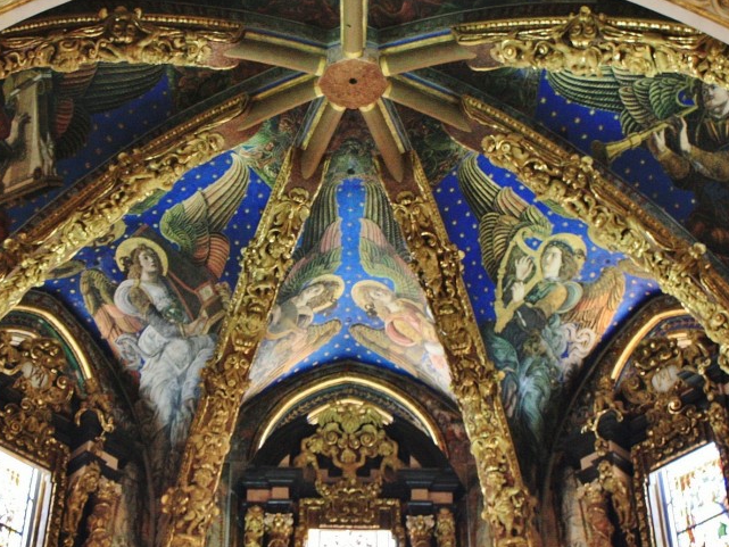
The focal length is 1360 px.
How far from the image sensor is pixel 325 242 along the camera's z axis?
1473cm

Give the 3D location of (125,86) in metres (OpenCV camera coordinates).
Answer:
(-2.25, -1.76, 12.73)

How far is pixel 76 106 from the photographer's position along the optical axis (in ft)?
41.2

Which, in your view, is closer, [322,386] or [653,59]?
[653,59]

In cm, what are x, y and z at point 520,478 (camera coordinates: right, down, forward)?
(152, 200, 1342)

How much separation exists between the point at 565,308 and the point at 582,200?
7.25ft

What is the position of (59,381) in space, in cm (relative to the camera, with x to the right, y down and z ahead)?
(-316, 112, 1401)

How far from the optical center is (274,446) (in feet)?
50.7

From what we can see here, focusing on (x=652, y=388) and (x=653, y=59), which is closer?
(x=653, y=59)

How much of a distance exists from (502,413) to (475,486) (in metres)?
1.57

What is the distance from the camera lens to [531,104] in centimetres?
1308

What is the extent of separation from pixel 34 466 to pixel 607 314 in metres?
6.12

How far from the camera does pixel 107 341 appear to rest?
573 inches

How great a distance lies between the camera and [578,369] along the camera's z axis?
14733mm

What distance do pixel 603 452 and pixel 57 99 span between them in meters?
6.46

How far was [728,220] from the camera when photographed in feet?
41.0

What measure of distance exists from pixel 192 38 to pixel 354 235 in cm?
372

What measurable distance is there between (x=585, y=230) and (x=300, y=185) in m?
2.94

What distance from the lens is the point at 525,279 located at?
14477mm

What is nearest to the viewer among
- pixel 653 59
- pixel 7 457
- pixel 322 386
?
pixel 653 59

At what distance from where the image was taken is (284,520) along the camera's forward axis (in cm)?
1459

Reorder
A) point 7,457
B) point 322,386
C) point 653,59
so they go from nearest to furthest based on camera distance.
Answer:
point 653,59
point 7,457
point 322,386

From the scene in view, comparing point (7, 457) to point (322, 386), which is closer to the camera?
point (7, 457)
